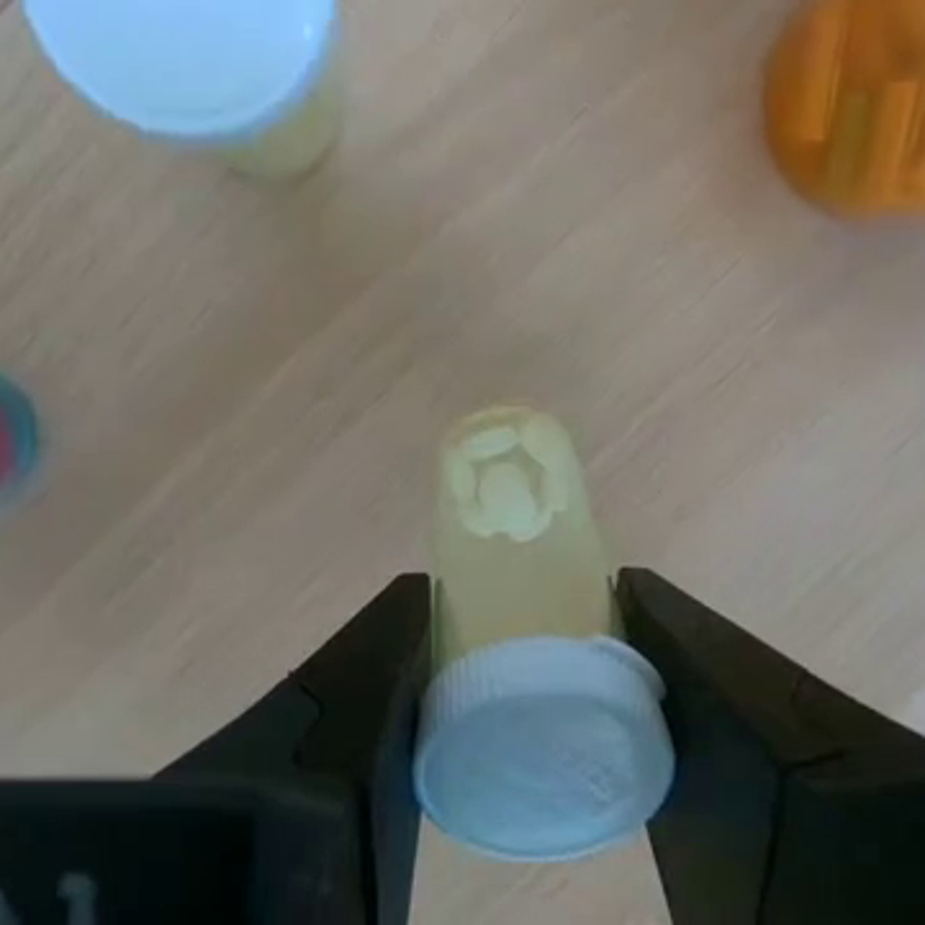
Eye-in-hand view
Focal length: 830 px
Q1. How wide must the gripper open to fit around the white cap @ (543, 748)?
A1. about 2.4 centimeters

Q2. I'd like the distance from the camera to the white cap @ (543, 748).
A2. about 7.9 centimeters

